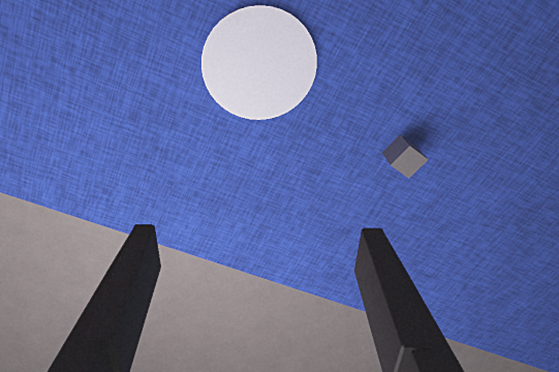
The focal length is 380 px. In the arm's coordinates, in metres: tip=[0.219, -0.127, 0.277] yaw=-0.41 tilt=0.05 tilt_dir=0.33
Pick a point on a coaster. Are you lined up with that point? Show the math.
Coaster: pixel (258, 62)
Spot straight below the gripper: (248, 64)
Gap right in the image ≈ 0.008 m
Gap up in the image ≈ 0.001 m
Image right, in the arm's axes = (cos(yaw), sin(yaw)) = (cos(-0.41), sin(-0.41)) = (0.917, -0.399)
Image up, in the arm's axes = (-sin(yaw), cos(yaw)) = (0.399, 0.917)
Move = gap right * image right + gap up * image up = 0.008 * (0.917, -0.399) + 0.001 * (0.399, 0.917) = (0.008, -0.002) m
Goal = tip + move = (0.219, -0.127) + (0.008, -0.002) = (0.227, -0.129) m
Length of the move = sqrt(0.008^2 + (-0.002)^2) = 0.008 m
Lined up (within 0.02 m)? 0.008 < 0.02, so yes
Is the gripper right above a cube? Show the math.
Cube: pixel (404, 156)
Spot straight below the gripper: (248, 64)
Gap right in the image ≈ 0.141 m
Gap up in the image ≈ -0.081 m
Image right, in the arm's axes = (cos(yaw), sin(yaw)) = (cos(-0.41), sin(-0.41)) = (0.917, -0.399)
Image up, in the arm's axes = (-sin(yaw), cos(yaw)) = (0.399, 0.917)
Move = gap right * image right + gap up * image up = 0.141 * (0.917, -0.399) + (-0.081) * (0.399, 0.917) = (0.097, -0.131) m
Goal = tip + move = (0.219, -0.127) + (0.097, -0.131) = (0.316, -0.258) m
Length of the move = sqrt(0.097^2 + (-0.131)^2) = 0.163 m
Lined up (within 0.02 m)? 0.163 >= 0.02, so no
